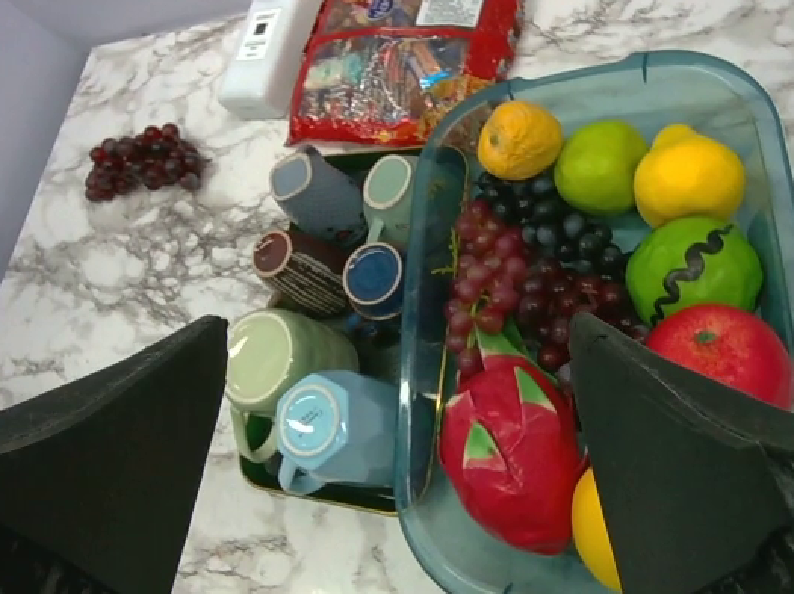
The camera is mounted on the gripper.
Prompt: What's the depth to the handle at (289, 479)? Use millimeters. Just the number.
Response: 436

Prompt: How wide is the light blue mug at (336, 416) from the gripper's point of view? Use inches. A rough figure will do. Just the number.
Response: 3

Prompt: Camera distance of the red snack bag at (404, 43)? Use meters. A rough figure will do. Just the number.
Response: 0.58

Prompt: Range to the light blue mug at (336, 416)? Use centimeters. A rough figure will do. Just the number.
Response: 38

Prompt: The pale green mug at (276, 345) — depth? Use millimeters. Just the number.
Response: 452

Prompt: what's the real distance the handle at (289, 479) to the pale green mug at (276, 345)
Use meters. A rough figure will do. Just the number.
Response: 0.10

